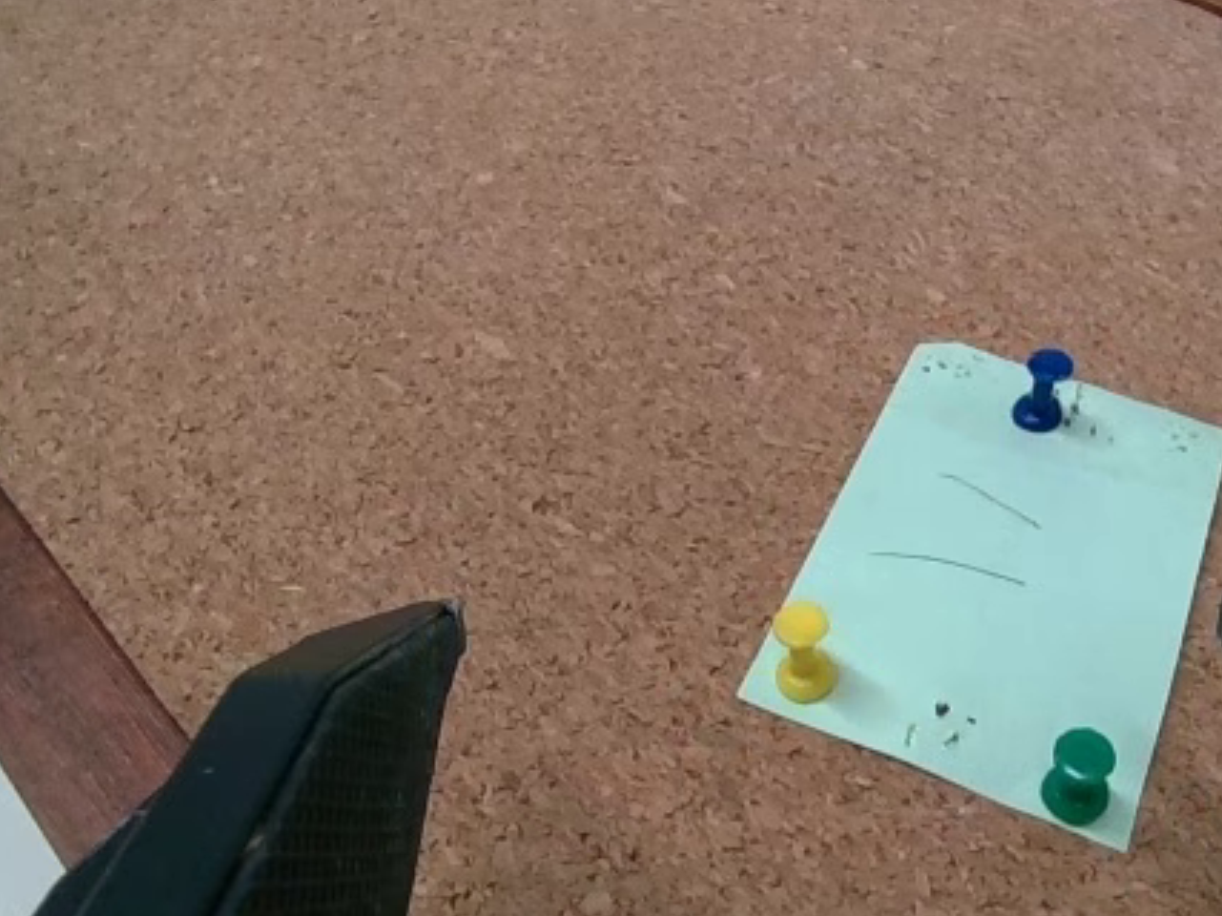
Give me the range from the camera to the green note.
153mm.
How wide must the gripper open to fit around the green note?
50mm.
